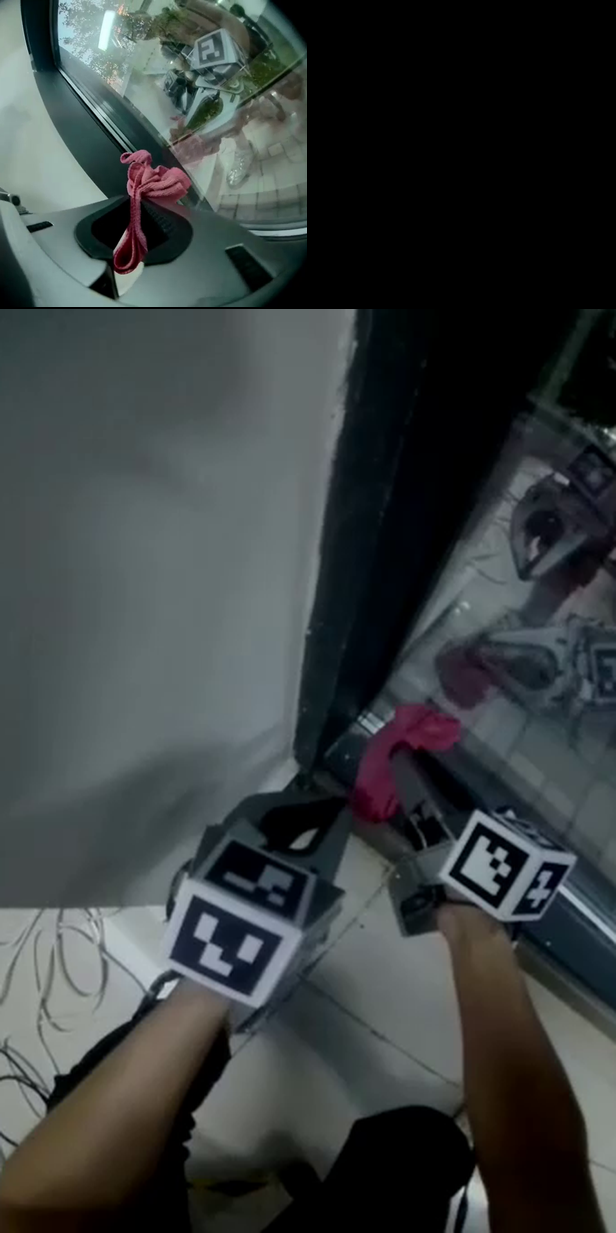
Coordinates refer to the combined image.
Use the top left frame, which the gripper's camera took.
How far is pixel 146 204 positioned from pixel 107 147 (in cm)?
15.8

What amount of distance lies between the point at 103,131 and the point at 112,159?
0.074 meters

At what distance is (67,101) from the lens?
0.509 ft

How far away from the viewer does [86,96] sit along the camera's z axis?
18.1cm

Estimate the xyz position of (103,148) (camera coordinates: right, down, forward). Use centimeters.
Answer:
(-11.5, -1.2, 18.8)

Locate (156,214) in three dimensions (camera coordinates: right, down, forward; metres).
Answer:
(0.004, 0.057, 0.076)

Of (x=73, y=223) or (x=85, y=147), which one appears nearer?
(x=73, y=223)

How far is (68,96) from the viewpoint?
157mm

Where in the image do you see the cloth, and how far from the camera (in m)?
[153,179], 0.108 m

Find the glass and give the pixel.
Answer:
[126, 54]

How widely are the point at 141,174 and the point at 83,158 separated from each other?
5.93 inches

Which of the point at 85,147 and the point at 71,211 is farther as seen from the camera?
the point at 85,147

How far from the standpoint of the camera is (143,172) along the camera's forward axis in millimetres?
110

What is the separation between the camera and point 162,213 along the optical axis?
0.073m

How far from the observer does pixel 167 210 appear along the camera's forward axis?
7.7cm

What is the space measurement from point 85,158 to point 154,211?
184 mm

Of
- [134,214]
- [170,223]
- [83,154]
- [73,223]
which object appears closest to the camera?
[73,223]

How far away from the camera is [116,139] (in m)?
0.206

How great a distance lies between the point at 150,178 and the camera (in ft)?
0.353
